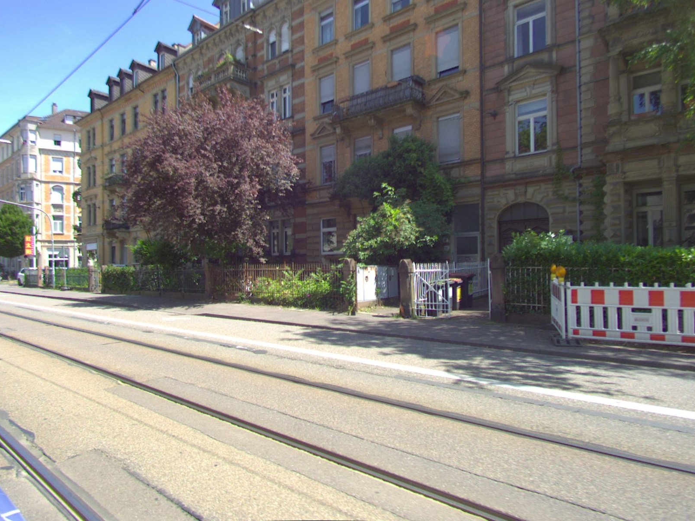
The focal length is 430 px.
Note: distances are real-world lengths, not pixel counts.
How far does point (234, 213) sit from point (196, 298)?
14.1ft

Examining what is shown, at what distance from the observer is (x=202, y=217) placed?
15.6 m

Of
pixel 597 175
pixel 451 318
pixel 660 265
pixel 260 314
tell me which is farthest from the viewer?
pixel 597 175

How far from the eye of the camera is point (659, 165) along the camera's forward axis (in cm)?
1215

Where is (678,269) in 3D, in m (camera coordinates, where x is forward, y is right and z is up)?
(8.66, 6.27, -0.17)

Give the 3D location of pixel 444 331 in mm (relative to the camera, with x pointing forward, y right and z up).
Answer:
(9383, 2049, -1461)

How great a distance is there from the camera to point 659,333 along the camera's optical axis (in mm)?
7415

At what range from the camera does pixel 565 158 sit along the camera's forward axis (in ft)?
50.1

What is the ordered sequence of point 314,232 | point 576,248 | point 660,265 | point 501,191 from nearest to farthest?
1. point 660,265
2. point 576,248
3. point 501,191
4. point 314,232

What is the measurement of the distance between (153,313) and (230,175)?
572 centimetres

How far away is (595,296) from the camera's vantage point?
25.7 feet

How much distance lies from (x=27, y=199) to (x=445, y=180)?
5763cm

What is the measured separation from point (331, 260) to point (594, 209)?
403 inches

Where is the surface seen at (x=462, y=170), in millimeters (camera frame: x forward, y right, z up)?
(17479, 4527, 3471)

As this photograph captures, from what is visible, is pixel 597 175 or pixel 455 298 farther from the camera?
pixel 597 175

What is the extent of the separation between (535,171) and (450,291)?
6.23 m

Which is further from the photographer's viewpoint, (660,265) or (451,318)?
(451,318)

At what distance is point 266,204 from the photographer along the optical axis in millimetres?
20449

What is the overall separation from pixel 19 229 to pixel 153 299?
39914 mm

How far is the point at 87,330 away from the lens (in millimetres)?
10251

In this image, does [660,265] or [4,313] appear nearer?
[660,265]

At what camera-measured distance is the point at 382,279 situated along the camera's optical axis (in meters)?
14.8

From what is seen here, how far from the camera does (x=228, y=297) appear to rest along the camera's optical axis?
1695 centimetres
